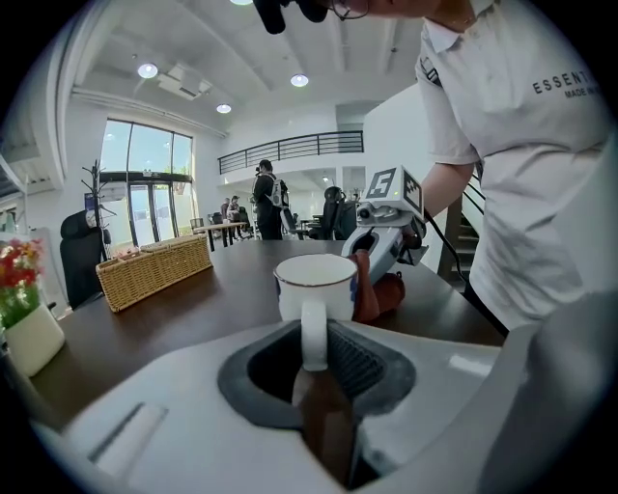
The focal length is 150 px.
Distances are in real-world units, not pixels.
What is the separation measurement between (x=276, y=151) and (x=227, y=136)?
272.0 cm

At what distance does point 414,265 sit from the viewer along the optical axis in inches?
8.57

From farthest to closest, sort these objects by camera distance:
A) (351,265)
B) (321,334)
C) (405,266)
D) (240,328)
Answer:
(405,266), (240,328), (351,265), (321,334)

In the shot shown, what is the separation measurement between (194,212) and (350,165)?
592.2 cm

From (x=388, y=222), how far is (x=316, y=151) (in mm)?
5276

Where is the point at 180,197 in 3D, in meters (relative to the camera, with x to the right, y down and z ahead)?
(-4.769, -1.868, 4.106)

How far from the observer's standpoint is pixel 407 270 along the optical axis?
1.032 feet

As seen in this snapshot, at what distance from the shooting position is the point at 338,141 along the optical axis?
13.371 feet

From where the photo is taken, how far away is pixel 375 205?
0.701 ft

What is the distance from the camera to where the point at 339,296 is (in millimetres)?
113

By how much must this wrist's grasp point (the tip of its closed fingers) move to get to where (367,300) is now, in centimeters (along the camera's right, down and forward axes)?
(5.1, 0.1, 2.9)

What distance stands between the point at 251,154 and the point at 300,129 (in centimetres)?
213.8

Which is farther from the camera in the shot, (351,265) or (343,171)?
(343,171)

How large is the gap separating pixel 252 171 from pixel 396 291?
243.79 inches

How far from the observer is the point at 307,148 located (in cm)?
440.3

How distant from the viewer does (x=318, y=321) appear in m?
0.098

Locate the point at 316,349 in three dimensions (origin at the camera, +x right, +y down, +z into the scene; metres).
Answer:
(0.004, 0.075, 0.094)

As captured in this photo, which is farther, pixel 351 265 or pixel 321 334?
pixel 351 265

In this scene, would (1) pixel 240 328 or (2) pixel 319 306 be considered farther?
(1) pixel 240 328

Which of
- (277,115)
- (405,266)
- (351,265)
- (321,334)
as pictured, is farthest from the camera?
(277,115)

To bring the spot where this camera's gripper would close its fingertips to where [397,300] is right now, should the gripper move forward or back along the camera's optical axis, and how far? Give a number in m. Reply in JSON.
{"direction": "forward", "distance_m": 0.072}

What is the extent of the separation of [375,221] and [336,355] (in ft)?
0.634

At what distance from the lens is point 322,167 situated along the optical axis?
446.4cm

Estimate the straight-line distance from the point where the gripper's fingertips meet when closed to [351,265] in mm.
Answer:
51

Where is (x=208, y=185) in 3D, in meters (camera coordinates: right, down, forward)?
(-4.149, -2.542, 4.923)

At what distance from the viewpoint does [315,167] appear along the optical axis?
177.95 inches

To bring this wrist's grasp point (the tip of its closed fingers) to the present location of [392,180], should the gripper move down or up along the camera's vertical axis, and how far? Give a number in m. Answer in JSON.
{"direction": "up", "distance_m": 0.150}
